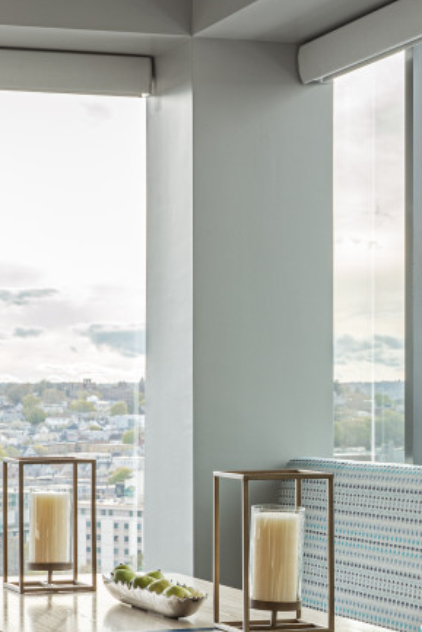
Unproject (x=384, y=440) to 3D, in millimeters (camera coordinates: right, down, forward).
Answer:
(573, 408, 5034)

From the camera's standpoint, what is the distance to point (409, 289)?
492 cm

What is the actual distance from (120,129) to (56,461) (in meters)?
1.98

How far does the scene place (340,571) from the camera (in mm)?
4541

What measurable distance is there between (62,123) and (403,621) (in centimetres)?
229

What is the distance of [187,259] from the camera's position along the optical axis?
5.10m

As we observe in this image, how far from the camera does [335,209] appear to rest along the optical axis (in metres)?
5.31

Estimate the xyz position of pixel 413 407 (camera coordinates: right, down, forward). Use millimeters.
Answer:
(644, 291, 4852)

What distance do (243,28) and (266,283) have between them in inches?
32.6

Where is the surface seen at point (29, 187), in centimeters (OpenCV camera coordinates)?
(-63, -45, 546)

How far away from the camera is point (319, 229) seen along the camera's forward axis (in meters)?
5.22

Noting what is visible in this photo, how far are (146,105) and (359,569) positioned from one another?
1.94m

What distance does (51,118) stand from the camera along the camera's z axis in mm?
5485

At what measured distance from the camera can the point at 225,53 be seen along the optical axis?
5.15 metres

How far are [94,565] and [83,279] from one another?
74.4 inches

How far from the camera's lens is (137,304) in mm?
5563

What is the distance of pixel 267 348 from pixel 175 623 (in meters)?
1.94

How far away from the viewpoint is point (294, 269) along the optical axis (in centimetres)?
519
